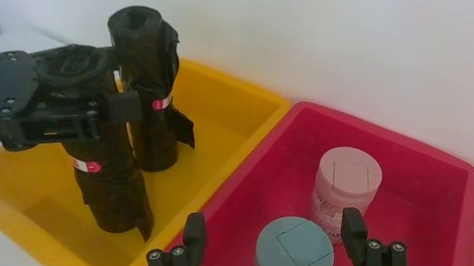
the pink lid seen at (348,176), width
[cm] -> 4.9cm
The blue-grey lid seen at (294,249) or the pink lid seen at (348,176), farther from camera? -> the pink lid
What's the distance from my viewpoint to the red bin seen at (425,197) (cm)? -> 31.5cm
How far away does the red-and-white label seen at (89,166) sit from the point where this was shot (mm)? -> 235mm
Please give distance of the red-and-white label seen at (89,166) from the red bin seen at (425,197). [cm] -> 29.8cm
